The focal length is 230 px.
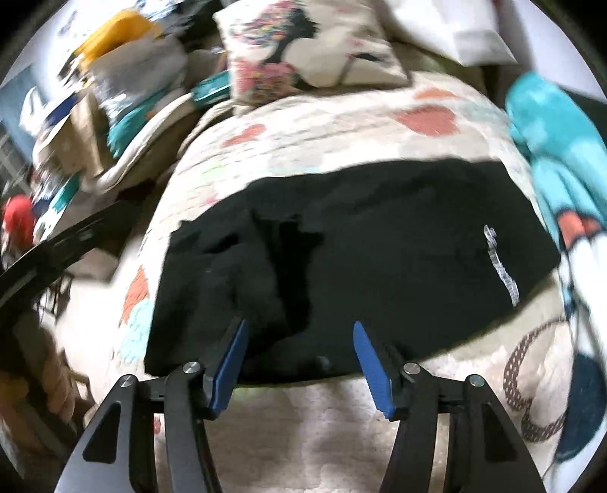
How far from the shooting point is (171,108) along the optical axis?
0.459 metres

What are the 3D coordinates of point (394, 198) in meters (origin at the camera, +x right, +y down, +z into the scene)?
(0.081, -0.054, 0.185)

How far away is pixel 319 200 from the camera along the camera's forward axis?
0.737 ft

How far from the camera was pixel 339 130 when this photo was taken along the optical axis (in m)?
0.301

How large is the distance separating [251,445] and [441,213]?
0.772 ft

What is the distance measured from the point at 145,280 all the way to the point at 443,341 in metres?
0.346

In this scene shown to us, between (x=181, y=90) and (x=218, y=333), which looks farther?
(x=181, y=90)

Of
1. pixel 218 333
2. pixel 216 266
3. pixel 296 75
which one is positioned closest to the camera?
pixel 218 333

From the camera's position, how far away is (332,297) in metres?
0.177

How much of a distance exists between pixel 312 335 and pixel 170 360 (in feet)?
0.433

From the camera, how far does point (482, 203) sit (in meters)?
0.141

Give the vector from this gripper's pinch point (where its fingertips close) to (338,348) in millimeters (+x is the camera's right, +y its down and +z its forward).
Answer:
(26, 25, 27)

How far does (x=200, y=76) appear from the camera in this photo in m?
0.605

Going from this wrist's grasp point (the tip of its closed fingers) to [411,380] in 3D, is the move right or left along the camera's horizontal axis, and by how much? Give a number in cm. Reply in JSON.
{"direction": "right", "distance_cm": 3.7}

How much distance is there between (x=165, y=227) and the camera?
31.4 centimetres

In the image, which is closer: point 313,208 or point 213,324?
point 213,324

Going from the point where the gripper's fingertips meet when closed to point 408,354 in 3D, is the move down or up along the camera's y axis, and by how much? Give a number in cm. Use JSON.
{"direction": "down", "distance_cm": 2.8}

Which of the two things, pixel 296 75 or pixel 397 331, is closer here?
pixel 397 331

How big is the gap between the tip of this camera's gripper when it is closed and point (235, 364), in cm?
5.0

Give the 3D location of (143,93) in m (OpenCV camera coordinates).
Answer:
(-0.518, -0.553, 0.482)

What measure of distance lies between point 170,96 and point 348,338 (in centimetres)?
89.7

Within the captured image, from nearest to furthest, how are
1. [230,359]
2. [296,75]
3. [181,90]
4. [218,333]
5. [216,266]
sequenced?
[230,359], [218,333], [216,266], [296,75], [181,90]

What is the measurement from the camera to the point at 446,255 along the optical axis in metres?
0.150

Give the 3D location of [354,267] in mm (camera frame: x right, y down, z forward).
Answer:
(43, 5, 181)

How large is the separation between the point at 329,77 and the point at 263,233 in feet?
1.212

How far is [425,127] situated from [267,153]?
0.238 meters

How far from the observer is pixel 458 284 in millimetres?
140
